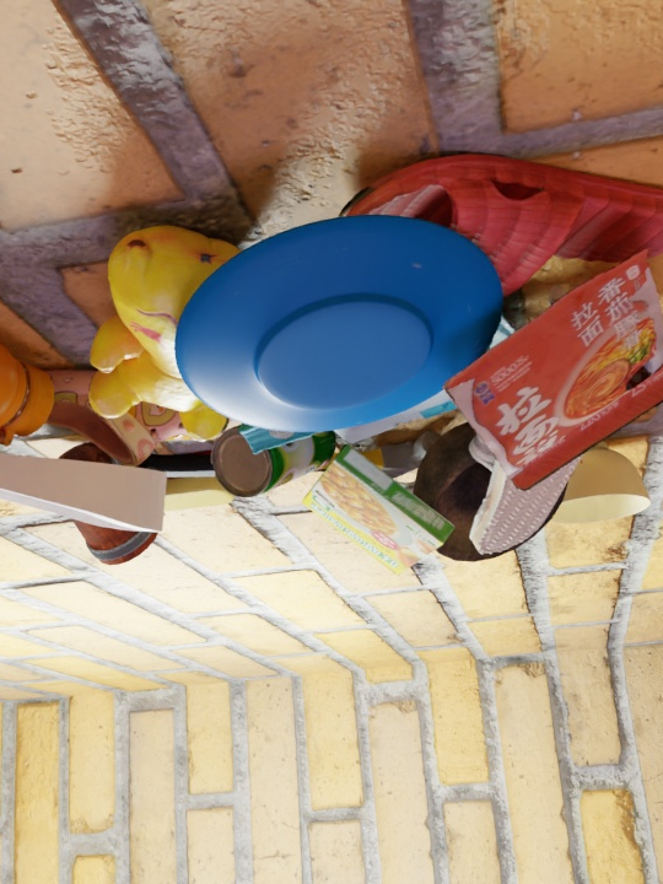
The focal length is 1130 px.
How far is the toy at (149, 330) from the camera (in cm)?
81.7
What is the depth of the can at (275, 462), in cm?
105.1
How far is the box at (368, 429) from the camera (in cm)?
94.8
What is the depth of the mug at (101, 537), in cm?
117.1
